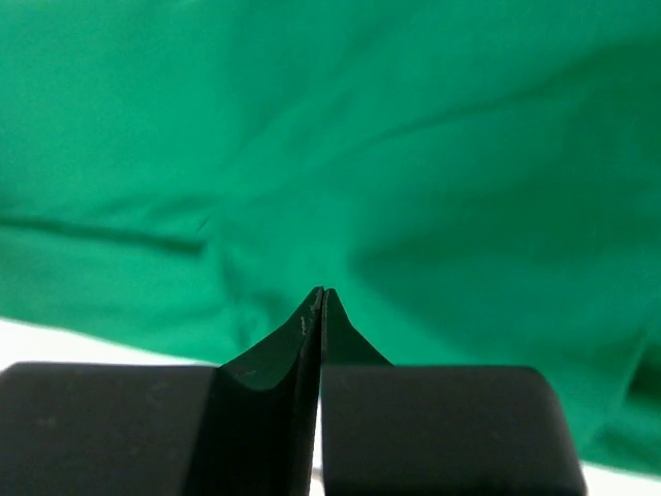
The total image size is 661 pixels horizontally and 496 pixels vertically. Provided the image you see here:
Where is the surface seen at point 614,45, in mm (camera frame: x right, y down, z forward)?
(67, -49, 98)

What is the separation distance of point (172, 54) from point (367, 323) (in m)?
0.133

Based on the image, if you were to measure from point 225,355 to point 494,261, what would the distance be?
0.182 meters

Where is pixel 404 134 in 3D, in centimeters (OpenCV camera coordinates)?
(2.1, -3.5, 13.0)

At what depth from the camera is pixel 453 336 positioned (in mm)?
173

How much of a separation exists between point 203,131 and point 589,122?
0.426 feet

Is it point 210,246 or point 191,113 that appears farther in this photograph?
point 210,246

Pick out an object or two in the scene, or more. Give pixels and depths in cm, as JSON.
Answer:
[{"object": "green cloth", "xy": [465, 155], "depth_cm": 12.6}]

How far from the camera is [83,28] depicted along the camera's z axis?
0.478 ft

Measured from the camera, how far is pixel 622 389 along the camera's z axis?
161 millimetres

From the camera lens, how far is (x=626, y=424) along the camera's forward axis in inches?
6.78

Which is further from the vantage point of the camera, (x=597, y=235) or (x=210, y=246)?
(x=210, y=246)

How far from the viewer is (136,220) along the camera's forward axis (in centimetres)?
20.4

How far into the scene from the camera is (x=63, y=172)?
200mm

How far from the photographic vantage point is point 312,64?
4.99 inches

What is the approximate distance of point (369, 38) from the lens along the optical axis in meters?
0.116

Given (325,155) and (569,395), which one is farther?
(569,395)

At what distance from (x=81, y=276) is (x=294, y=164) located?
0.191 m
